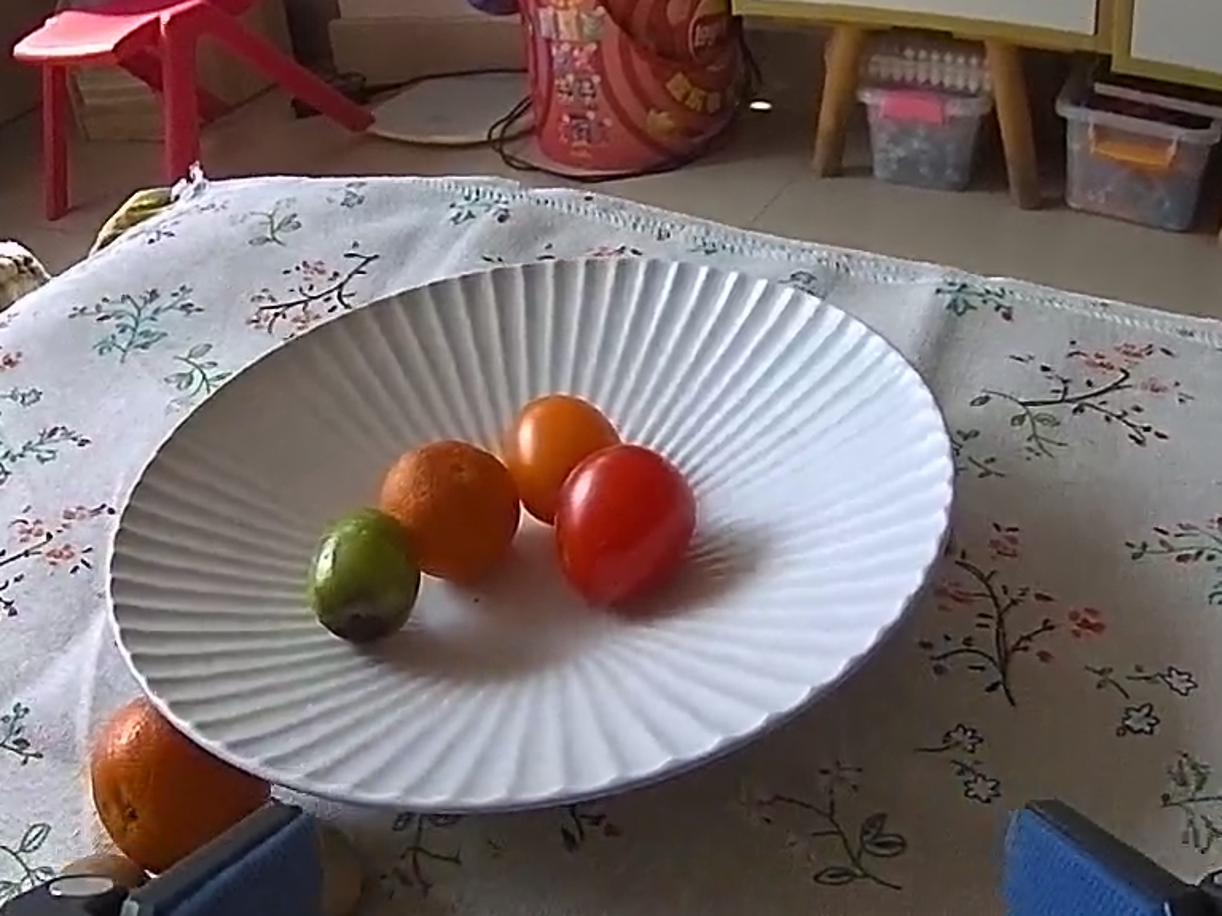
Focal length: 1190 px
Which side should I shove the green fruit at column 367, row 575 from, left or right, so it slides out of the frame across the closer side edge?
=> Right.
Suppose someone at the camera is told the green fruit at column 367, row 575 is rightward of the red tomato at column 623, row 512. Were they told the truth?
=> No.
